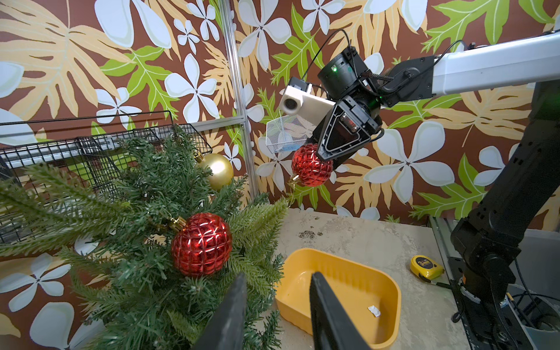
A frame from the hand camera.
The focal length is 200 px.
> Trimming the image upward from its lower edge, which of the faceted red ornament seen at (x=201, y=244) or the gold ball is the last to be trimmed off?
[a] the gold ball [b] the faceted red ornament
a
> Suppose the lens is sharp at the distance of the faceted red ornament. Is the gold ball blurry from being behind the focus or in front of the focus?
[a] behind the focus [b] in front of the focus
a
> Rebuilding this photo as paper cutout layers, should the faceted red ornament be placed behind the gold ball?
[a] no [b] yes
a
